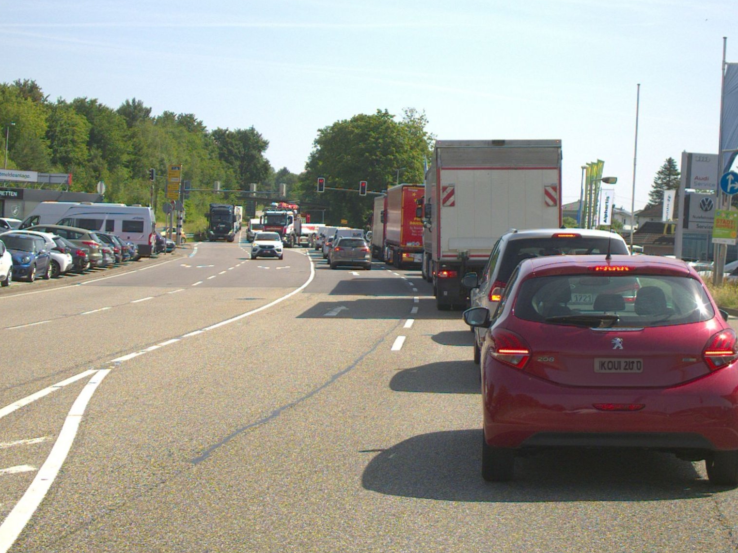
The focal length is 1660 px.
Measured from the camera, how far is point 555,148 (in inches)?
1354

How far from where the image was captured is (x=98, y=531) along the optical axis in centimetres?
887

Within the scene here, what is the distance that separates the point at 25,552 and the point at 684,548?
3.37m

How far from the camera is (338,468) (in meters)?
11.4

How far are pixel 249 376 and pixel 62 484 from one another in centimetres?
831

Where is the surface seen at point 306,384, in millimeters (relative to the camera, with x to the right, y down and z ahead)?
(-671, 1158, 17987)

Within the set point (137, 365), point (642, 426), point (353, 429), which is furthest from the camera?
point (137, 365)

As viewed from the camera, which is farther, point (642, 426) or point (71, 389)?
point (71, 389)

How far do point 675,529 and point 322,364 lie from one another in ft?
38.5

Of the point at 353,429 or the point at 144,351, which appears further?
the point at 144,351

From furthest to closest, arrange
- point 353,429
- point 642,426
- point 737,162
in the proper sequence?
point 737,162
point 353,429
point 642,426

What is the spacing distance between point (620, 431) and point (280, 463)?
2.69 m

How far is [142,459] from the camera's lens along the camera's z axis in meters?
11.8

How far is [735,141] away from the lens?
4955 cm

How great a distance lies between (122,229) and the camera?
70049 millimetres

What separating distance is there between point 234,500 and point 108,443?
288cm

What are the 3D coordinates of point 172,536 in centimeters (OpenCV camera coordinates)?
(-104, 137, 881)

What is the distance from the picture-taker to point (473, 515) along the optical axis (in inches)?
375

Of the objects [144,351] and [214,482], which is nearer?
[214,482]

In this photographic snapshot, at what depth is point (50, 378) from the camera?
1835 centimetres

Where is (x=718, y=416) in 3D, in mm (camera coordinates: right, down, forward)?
(2108, 840, 10076)

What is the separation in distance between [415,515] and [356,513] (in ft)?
1.13

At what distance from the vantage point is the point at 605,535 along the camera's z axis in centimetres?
891
